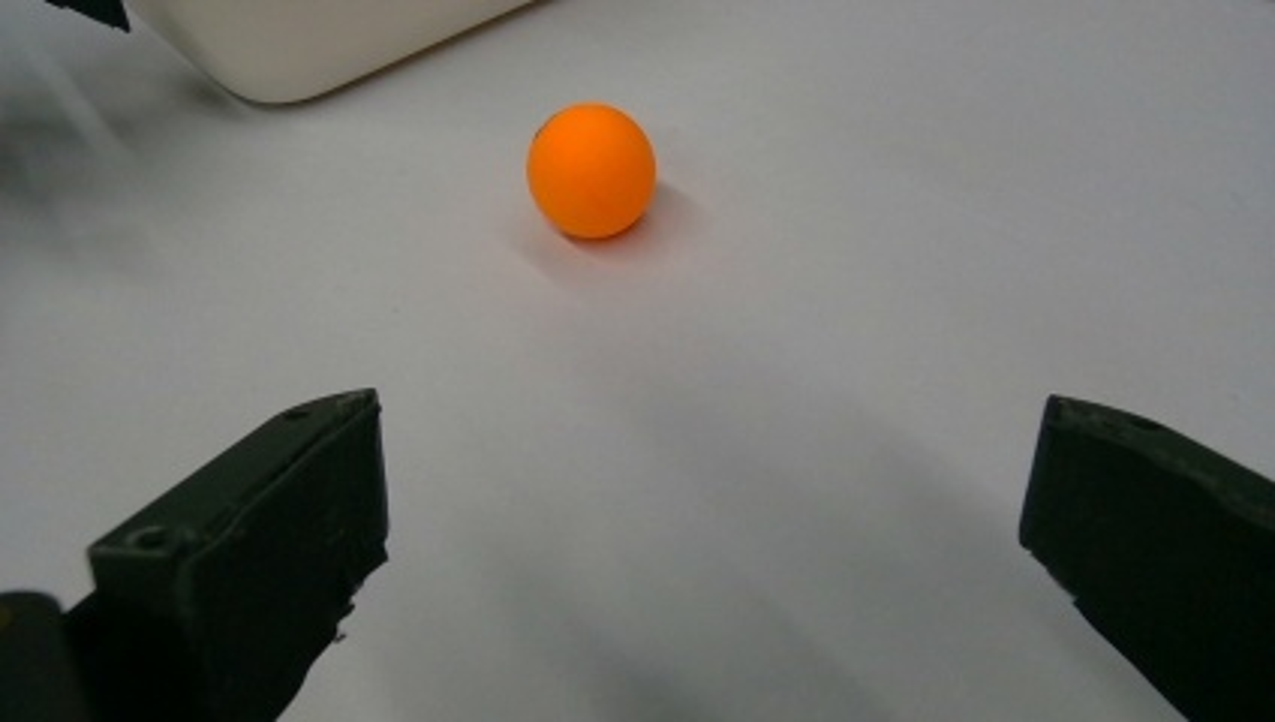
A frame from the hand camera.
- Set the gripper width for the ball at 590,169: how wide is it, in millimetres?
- 39 mm
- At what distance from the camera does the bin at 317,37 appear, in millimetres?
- 263 mm
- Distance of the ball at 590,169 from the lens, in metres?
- 0.188 m
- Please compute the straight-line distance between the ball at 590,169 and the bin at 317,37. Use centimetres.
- 15.7 cm
